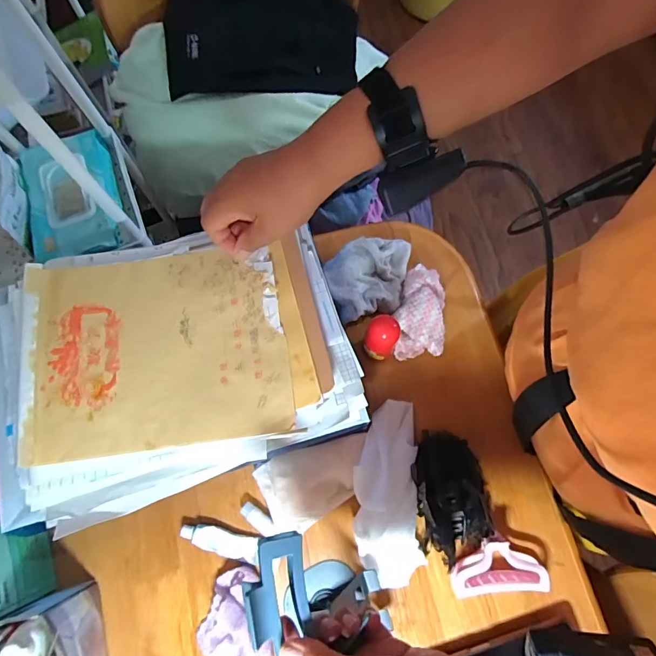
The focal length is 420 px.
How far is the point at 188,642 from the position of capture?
17.19 inches

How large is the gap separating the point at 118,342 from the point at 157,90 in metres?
0.393

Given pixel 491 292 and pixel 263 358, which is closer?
pixel 263 358

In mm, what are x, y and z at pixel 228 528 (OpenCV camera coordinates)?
(-110, 220, 464)

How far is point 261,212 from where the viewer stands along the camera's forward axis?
0.357 metres

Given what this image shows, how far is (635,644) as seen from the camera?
23.3 cm

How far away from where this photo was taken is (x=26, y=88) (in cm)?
57.1

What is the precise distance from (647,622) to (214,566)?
52.1cm

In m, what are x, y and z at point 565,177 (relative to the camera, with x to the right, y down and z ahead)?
(0.809, -0.511, 1.441)

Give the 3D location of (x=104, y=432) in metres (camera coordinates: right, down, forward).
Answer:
(-0.204, 0.095, 0.386)

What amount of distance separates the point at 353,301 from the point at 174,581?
0.366 metres

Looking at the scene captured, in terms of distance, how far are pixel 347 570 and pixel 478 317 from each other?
33.7 cm

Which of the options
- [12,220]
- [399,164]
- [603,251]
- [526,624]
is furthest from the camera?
[12,220]

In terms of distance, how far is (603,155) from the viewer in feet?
4.697

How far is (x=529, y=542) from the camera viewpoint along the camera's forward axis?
463 mm

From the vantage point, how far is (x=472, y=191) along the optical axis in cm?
131.3

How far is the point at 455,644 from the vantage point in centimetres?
43.0

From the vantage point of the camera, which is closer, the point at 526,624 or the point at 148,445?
the point at 148,445

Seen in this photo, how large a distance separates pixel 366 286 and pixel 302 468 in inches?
8.96

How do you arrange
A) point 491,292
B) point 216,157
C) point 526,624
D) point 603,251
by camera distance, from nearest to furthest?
point 603,251, point 526,624, point 216,157, point 491,292

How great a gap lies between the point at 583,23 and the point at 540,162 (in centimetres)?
132.3

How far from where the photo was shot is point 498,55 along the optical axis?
279mm

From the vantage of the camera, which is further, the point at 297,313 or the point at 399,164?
the point at 297,313
